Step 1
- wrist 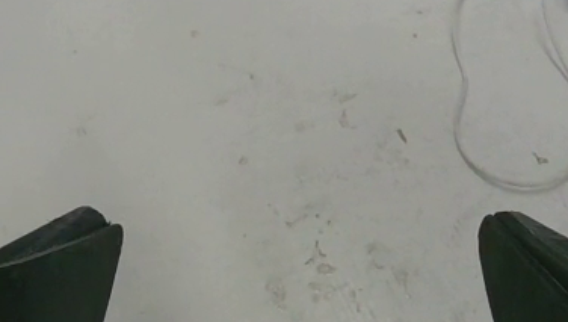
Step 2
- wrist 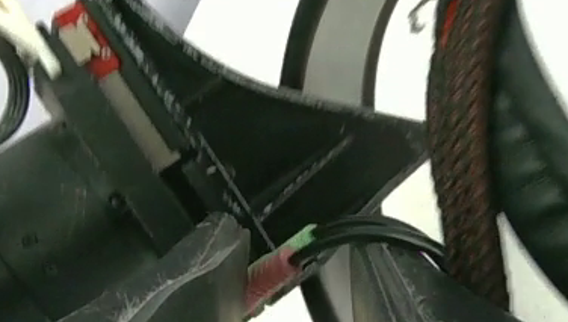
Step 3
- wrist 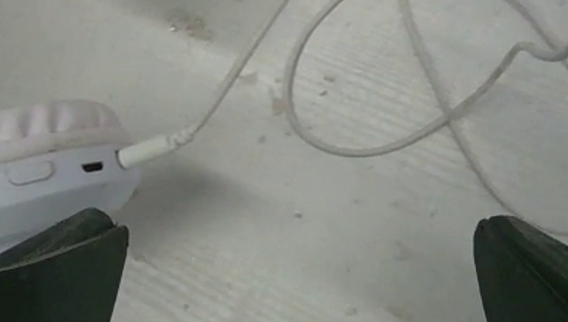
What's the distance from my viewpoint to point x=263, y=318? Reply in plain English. Somewhere near 268 mm.
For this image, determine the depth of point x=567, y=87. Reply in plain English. Point x=567, y=87 sits about 251 mm away.
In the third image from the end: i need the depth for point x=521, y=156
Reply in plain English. I'd estimate 431 mm.
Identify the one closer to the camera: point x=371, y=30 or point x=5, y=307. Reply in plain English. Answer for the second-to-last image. Point x=5, y=307 is closest.
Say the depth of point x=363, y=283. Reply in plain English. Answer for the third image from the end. About 392 mm from the camera.
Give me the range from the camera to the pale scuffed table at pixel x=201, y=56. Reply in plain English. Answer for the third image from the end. It's roughly 519 mm from the lens.
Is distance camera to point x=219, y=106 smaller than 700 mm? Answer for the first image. yes
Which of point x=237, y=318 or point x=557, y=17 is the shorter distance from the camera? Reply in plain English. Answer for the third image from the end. Point x=237, y=318 sits closer.
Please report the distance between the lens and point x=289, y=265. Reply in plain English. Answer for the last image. I'd estimate 267 mm.
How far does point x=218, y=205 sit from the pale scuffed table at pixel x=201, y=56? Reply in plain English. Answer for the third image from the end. Somewhere around 141 mm.
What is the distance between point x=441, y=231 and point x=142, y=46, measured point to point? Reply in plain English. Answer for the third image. My estimate is 148 mm.
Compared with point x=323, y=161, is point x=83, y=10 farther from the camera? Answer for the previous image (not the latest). no
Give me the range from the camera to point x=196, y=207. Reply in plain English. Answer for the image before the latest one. About 181 mm from the camera.
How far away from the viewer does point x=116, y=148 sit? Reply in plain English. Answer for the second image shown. I'd say 169 mm.
